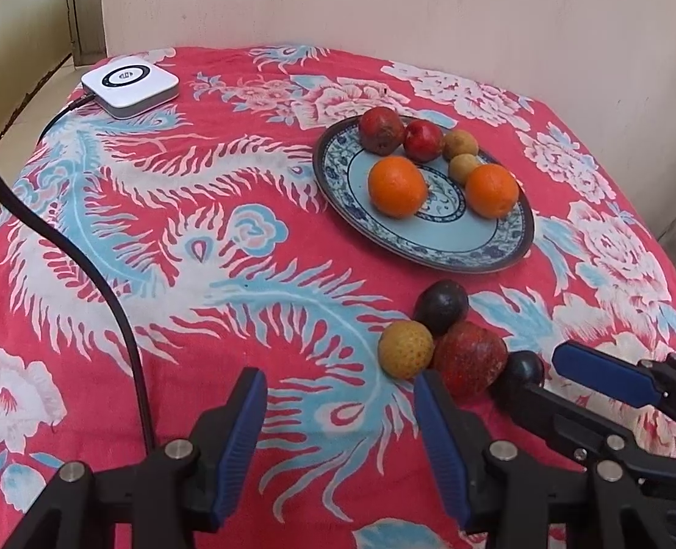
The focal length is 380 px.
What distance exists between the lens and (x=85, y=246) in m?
0.162

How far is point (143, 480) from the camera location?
0.204ft

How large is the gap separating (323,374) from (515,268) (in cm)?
13.8

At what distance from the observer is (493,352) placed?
0.139 m

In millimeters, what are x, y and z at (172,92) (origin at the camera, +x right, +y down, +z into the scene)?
(-127, -141, 243)

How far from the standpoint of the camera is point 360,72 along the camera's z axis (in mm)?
330

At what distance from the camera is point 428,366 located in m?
0.149

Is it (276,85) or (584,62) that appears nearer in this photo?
(276,85)

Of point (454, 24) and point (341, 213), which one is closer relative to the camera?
point (341, 213)

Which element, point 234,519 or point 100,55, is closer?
point 234,519

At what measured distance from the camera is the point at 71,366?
0.415ft

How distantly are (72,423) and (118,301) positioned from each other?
2.31 inches

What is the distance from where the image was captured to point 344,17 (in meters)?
0.320

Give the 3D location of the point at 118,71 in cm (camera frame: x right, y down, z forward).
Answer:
(-18.6, -17.4, 24.3)

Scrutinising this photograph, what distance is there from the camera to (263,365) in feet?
0.484

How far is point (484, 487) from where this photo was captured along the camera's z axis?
0.067 metres

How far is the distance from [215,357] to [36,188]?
0.554ft

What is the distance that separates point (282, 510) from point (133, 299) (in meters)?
0.110

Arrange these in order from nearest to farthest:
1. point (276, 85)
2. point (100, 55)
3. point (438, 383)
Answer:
point (438, 383)
point (276, 85)
point (100, 55)

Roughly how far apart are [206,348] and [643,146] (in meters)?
0.803

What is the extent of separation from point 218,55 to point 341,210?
240mm

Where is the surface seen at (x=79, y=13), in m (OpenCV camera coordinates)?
(-1.232, -1.263, 1.130)

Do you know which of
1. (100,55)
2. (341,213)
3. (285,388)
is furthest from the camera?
(100,55)
